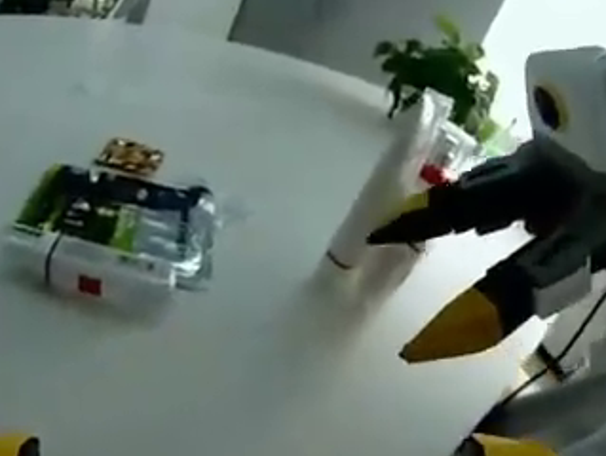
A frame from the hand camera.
[request] How much distance separates the camera from the surface at 437,12 (mm)?
[reply] 2424
[request] How much distance separates the camera from the surface at 190,323 (mm)?
[reply] 255
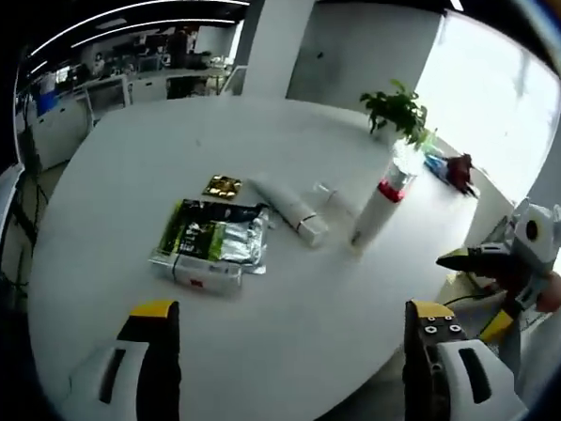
[request] How much distance separates the camera from the surface at 348,356 (mm)?
[reply] 186
[request] How much distance separates the camera from the small packet located at 222,186 (mm)?
[reply] 369
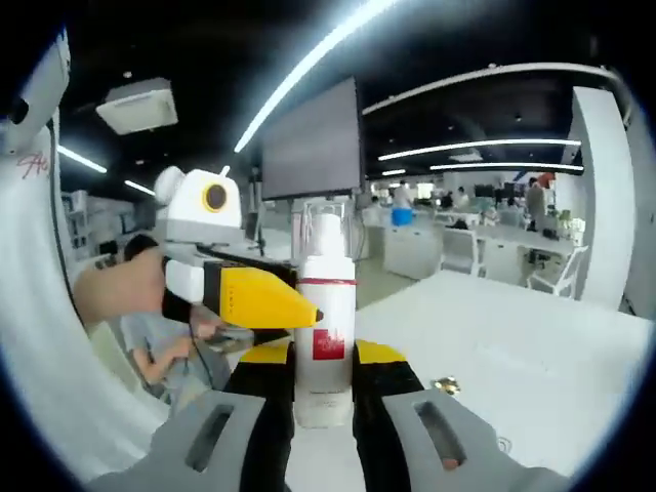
[request] How much distance separates the camera from the white pump bottle located at 325,328 (mm)?
[reply] 95
[request] How much distance separates the camera from the surface at 284,178 (mm)?
[reply] 812
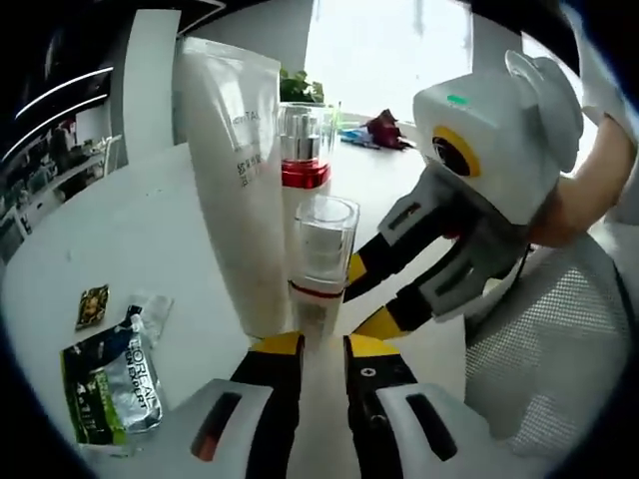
[request] How much distance separates the camera from the surface at 201,221 (mm)?
[reply] 288
[request] How much distance separates the camera from the tube located at 238,170 (mm)?
[reply] 63
